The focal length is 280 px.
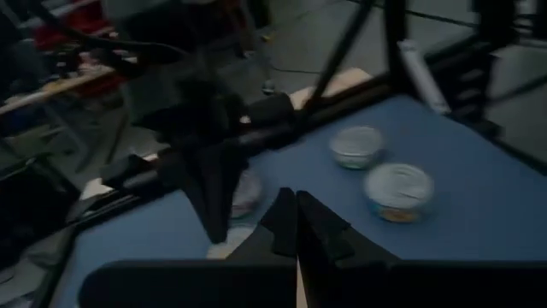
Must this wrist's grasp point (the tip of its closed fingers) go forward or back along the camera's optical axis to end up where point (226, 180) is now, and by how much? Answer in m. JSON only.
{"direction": "forward", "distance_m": 0.125}

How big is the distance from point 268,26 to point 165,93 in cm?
369.4

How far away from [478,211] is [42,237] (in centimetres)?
265.9

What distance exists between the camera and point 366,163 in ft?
1.42

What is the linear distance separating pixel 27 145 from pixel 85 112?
0.69m

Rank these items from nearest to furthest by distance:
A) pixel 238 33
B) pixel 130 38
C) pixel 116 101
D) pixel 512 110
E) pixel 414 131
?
pixel 130 38 → pixel 414 131 → pixel 512 110 → pixel 238 33 → pixel 116 101

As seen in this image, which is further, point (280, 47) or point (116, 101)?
point (116, 101)

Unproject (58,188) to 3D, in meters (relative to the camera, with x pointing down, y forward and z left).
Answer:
(0.230, 1.953, 1.545)

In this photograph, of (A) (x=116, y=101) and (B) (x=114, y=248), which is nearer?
(B) (x=114, y=248)

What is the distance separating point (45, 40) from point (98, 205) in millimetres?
3038

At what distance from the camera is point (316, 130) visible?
0.56 m

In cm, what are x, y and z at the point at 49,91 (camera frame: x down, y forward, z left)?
(-54.1, 230.0, 189.2)

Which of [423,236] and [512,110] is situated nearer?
[423,236]

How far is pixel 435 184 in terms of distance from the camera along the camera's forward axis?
14.87 inches

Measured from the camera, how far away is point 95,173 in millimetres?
2537

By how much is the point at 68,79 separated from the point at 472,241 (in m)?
2.90

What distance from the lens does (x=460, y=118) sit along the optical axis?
454mm

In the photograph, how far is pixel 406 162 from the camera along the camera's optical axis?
1.383 feet

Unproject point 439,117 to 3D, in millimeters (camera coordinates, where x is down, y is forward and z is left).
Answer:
(-67, 472, -282)

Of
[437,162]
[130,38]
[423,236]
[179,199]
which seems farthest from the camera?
[179,199]

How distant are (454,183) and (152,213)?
499 mm

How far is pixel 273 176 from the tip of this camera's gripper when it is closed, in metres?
0.39

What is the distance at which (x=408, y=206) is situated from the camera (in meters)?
0.33

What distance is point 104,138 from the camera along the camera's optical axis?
306.5 cm

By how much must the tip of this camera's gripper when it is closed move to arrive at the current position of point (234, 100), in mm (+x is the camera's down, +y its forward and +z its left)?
(-68, 133, 46)

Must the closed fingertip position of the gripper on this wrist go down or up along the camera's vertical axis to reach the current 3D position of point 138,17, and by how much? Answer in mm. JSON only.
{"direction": "up", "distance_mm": 124}

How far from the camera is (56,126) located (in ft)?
9.96
